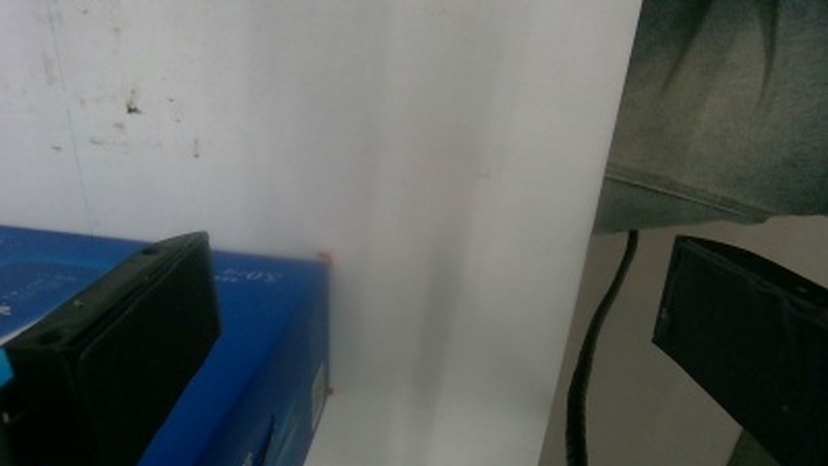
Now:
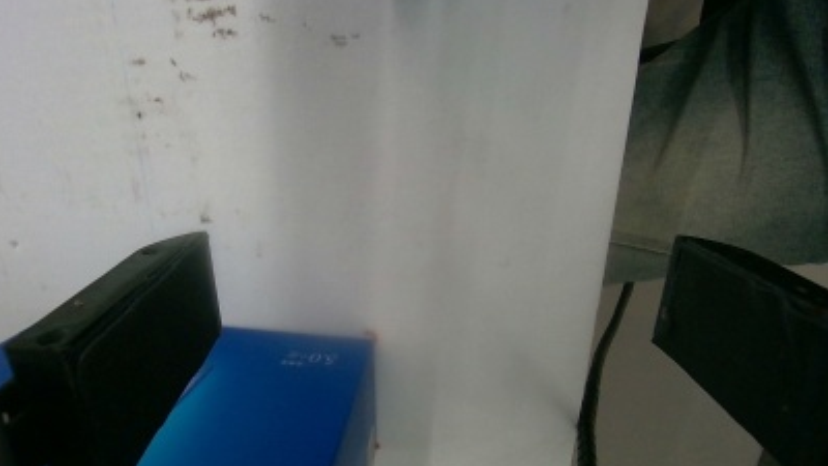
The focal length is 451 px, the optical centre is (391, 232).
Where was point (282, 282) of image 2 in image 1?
[223, 190]
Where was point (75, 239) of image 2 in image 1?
out of view
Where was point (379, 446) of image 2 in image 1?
[332, 391]
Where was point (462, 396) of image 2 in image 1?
[430, 334]
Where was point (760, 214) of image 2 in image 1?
[778, 149]
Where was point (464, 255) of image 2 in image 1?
[438, 161]
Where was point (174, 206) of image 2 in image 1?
[95, 91]
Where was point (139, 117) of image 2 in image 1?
out of view
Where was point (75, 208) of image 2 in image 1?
out of view
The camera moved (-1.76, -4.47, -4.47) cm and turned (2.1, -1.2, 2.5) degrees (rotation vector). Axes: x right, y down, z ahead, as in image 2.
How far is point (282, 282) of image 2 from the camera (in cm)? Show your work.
Match in image 1: (223, 190)
Lens distortion: small
Without the rotation = (223, 190) rotated by (-2.1, 1.2, -2.5) degrees = (233, 214)
Disparity in y = 214 - 282 = -68 px
Pixels from centre = 214 - 232 = -18 px
Depth = (focal length * move down - pixels from centre * move ahead) / disparity = (451 * (-4.47) - (-18) * (-4.47)) / (-68) = (-2015.97 - 80.46) / (-68) = -2096.43 / (-68) = 30.8 cm
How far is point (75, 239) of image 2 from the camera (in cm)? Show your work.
Match in image 1: out of view, so can't triangulate
Estimated depth ~ 31.6 cm
